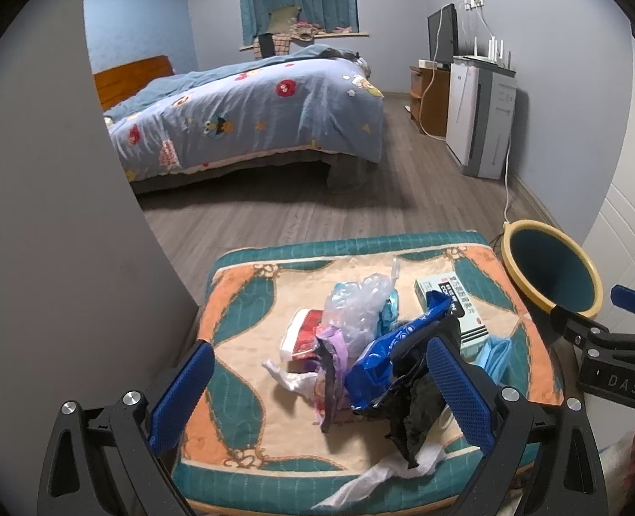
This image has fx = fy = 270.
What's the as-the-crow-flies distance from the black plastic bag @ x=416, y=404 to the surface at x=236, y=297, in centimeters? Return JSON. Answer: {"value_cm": 31.1}
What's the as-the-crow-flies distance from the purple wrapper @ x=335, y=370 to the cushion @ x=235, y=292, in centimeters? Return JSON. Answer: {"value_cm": 23.7}
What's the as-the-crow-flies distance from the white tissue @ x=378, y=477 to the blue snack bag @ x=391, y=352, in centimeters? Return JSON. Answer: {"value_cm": 12.9}
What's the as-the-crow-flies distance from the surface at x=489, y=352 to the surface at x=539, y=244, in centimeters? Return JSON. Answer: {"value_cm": 37.0}
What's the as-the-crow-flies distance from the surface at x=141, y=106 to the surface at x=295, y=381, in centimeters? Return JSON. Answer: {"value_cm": 192.6}
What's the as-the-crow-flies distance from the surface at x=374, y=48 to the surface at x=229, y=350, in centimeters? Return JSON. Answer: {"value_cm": 347.1}
